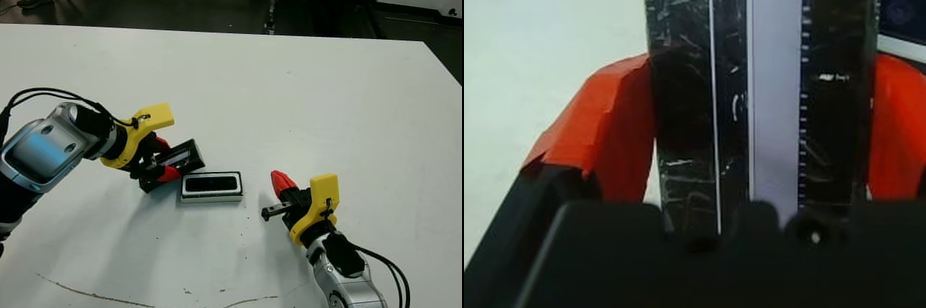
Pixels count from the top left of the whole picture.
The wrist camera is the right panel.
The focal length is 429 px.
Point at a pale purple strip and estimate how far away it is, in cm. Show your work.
Position in the image: (777, 54)
Edges: (746, 68), (801, 68)
Apparent size = 801 - 746 = 55 px
Real size ≈ 1.3 cm
Depth = focal length · real size / apparent size = 429 · 1.3 / 55 = 10.1 cm
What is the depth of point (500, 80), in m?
0.168
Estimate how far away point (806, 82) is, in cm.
10.5
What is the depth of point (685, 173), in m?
0.117
